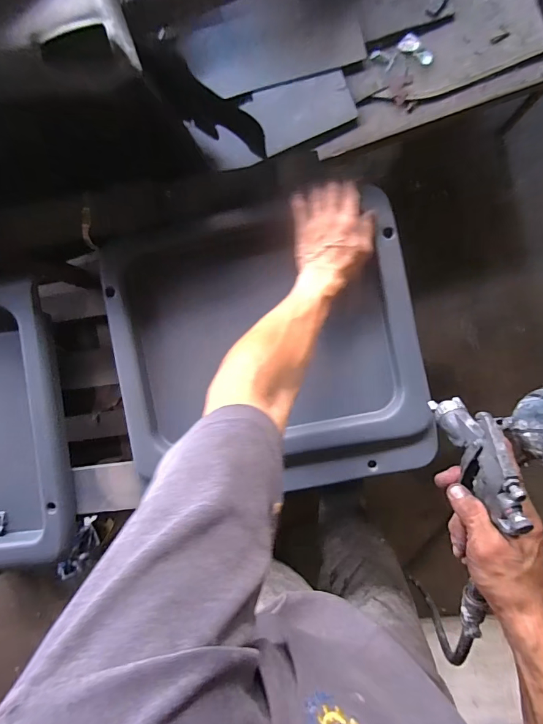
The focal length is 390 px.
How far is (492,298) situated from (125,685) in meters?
1.205

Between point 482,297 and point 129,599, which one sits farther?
point 482,297

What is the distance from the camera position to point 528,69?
34.82 inches

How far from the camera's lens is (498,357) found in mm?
1102

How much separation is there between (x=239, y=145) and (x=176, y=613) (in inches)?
37.86

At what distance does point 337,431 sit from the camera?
1.704 feet

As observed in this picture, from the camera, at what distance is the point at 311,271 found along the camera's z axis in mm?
477

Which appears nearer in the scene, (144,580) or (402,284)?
(144,580)

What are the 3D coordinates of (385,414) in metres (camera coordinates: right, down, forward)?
(0.153, 0.071, 0.526)

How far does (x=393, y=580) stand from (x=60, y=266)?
0.962m

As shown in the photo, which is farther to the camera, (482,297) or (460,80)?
(482,297)

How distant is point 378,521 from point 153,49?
110.6cm

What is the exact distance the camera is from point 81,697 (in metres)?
0.128

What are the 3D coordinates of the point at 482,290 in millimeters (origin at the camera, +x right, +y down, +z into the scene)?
(592, -202, 1097)

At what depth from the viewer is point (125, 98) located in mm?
755

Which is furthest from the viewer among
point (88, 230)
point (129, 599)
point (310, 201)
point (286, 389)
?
point (88, 230)

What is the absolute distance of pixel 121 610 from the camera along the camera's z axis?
0.157 metres

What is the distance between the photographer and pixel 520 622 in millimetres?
309

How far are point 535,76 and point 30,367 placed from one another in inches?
46.76

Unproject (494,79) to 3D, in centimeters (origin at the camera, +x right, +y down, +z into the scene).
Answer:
(51.4, -64.9, 89.7)

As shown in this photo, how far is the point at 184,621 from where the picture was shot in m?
0.159

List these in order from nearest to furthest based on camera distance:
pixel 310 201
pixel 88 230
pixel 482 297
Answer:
pixel 310 201 < pixel 88 230 < pixel 482 297

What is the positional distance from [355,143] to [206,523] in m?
0.975
